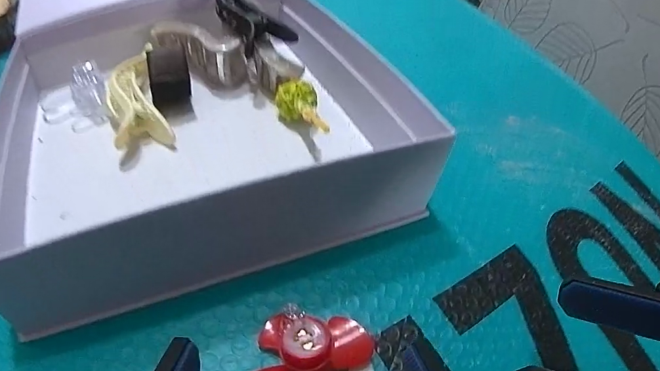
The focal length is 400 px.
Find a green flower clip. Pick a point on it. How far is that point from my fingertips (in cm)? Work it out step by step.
Where the fingertips would meet: pixel (295, 344), depth ≈ 13.1 cm
Green flower clip: pixel (296, 102), depth ≈ 23.4 cm
Ahead = object depth - fingertip depth = 23.4 - 13.1 = 10.3 cm
Right of the fingertips ≈ 0.0 cm
Down from the fingertips ≈ -11.8 cm
Distance = sqrt(ahead^2 + right^2 + down^2) = sqrt(10.3^2 + 0.0^2 + (-11.8)^2) = 15.7 cm
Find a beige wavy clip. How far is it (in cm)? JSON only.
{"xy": [220, 53], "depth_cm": 24.6}
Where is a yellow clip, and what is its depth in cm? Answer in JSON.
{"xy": [138, 109], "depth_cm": 22.0}
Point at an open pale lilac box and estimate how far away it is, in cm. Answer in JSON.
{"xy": [201, 250], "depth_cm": 16.0}
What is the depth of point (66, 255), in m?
0.130
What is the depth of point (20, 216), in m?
0.186
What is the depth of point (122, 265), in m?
0.147
